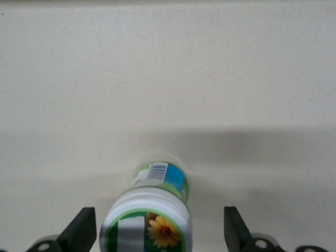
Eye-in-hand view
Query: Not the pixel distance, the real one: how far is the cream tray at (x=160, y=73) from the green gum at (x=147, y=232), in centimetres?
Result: ~12.6 cm
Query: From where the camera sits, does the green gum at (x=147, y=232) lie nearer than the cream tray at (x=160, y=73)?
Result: yes
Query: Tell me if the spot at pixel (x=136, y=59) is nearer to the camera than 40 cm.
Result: yes
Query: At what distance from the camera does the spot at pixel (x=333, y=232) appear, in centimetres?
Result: ~21.2 cm
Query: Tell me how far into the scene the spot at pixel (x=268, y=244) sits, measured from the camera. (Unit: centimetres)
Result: ~9.4 cm
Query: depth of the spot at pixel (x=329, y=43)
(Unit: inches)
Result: ~7.5 in
